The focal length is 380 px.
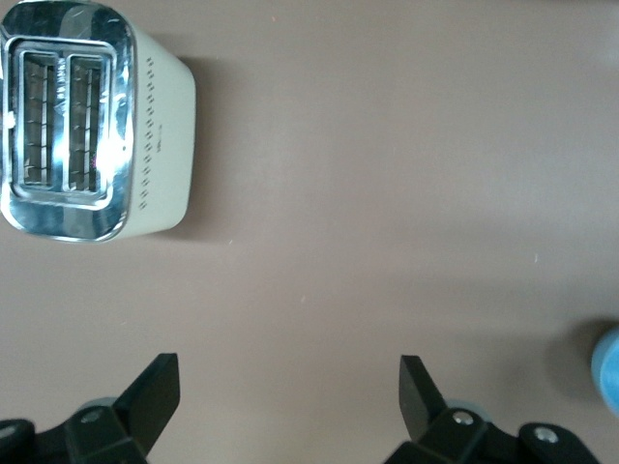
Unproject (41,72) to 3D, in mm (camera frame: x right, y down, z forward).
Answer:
(-307, -185, 420)

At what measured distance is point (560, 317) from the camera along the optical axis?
1.741 feet

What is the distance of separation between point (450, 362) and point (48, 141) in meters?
0.603

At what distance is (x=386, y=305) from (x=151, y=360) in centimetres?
38.3

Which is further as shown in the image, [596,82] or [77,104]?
[596,82]

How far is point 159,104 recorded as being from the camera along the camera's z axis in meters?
0.436

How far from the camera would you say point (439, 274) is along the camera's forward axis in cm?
54.1

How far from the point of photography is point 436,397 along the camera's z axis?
119 millimetres

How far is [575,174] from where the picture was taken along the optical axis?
1.672ft

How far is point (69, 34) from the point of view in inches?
15.27

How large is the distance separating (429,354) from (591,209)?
11.89 inches

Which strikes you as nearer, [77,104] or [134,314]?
[77,104]

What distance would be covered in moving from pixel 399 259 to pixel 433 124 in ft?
0.644

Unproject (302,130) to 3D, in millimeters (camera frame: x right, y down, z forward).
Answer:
(-15, -151, 539)

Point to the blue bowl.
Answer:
(607, 364)

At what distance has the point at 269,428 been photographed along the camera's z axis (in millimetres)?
590

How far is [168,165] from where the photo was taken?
0.470 meters

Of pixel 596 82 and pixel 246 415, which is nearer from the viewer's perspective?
pixel 596 82
